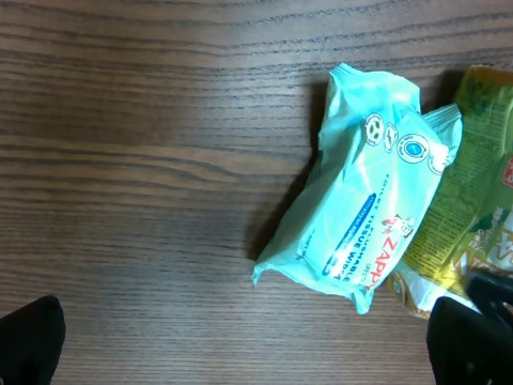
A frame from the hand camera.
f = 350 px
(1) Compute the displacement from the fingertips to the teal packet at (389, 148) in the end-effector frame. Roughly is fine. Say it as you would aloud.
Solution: seven centimetres right / two centimetres up / eight centimetres forward
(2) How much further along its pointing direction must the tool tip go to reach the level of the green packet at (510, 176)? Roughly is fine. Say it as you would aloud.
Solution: seven centimetres
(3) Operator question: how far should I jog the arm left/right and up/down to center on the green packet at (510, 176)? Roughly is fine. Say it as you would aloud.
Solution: twelve centimetres right / one centimetre up
